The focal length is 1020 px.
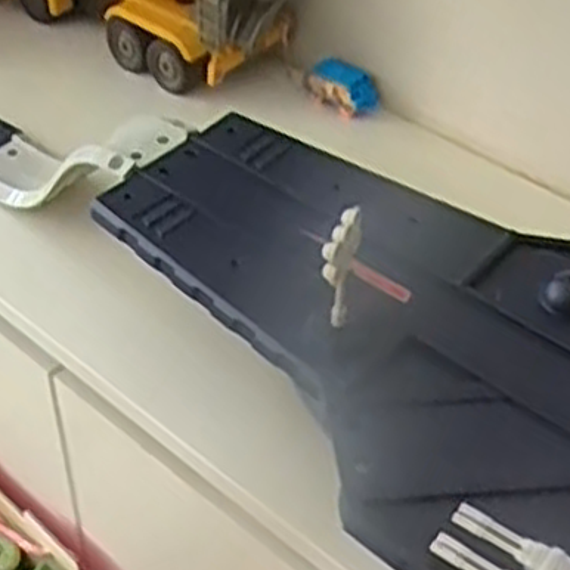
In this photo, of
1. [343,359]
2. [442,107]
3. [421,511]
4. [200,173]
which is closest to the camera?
[421,511]

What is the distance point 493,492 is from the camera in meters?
0.426

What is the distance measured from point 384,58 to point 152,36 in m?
0.174

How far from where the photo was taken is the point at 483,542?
398 mm

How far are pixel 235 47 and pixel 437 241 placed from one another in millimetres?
285

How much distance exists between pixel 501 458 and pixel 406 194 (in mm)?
177

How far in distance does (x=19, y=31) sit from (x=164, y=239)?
0.404m

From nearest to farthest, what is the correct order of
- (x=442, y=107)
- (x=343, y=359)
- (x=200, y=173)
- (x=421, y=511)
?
(x=421, y=511) < (x=343, y=359) < (x=200, y=173) < (x=442, y=107)

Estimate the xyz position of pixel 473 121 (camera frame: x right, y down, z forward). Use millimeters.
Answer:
(133, -115, 732)

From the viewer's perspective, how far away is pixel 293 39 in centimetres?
79.8

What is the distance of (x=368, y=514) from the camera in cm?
41.5

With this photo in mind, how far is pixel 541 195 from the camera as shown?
2.365ft

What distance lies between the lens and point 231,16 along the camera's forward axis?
0.729 metres

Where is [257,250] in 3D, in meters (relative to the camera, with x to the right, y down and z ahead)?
(-0.014, -0.018, 0.526)

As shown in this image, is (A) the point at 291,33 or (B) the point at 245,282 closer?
(B) the point at 245,282

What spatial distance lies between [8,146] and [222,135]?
199 mm

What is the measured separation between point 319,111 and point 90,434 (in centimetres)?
34.2

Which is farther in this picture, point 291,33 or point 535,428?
point 291,33

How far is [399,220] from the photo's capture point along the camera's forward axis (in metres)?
0.545

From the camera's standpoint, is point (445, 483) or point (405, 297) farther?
point (405, 297)

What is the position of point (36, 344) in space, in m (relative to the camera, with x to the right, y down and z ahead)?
(-0.155, 0.037, 0.630)

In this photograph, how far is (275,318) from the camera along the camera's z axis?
49.1cm

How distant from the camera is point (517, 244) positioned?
1.745ft
